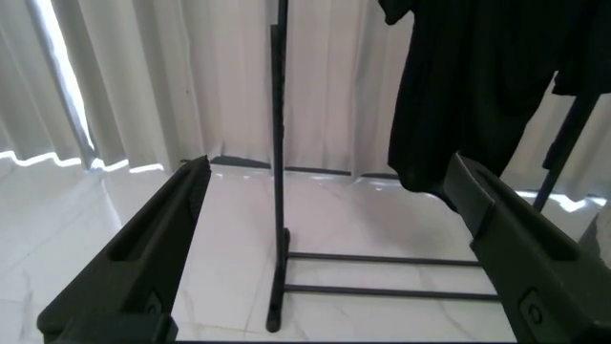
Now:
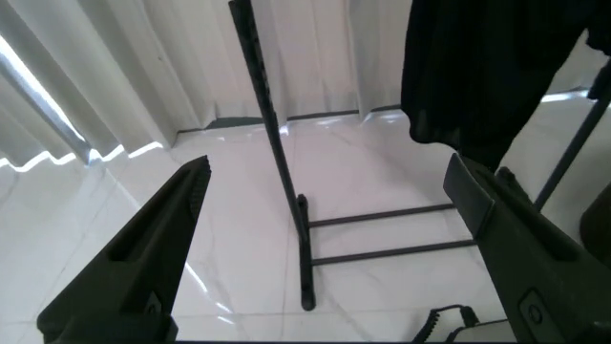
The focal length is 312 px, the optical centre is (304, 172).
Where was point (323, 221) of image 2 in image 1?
[303, 253]
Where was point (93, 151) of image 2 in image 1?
[97, 160]
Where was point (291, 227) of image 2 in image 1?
[271, 255]
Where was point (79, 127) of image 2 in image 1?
[95, 136]
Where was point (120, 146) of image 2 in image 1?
[126, 160]
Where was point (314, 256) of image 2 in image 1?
[287, 282]
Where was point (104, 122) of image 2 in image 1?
[119, 134]
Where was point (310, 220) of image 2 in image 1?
[290, 251]
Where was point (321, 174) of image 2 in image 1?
[307, 217]
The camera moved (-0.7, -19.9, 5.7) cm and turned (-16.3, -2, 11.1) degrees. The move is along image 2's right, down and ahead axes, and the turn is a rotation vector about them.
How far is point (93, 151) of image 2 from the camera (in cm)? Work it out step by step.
In image 1: (97, 160)
Lens distortion: small
Corrected for the turn = (97, 160) rotated by (16.3, 2, -11.1) degrees = (99, 110)
Shift in y = 110 - 151 = -41 px
Pixels from centre = 110 - 172 = -62 px
Depth = (focal length × move down - pixels from centre × move ahead) / shift = (312 × (-19.9) - (-62) × 5.7) / (-41) = (-6208.8 - (-353.4)) / (-41) = -5855.4 / (-41) = 142.8 cm
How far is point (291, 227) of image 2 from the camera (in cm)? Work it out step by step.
In image 1: (271, 255)
Lens distortion: small
Corrected for the turn = (271, 255) rotated by (16.3, 2, -11.1) degrees = (290, 168)
Shift in y = 168 - 227 = -59 px
Pixels from centre = 168 - 172 = -4 px
Depth = (focal length × move down - pixels from centre × move ahead) / shift = (312 × (-19.9) - (-4) × 5.7) / (-59) = (-6208.8 - (-22.8)) / (-59) = -6186 / (-59) = 104.8 cm
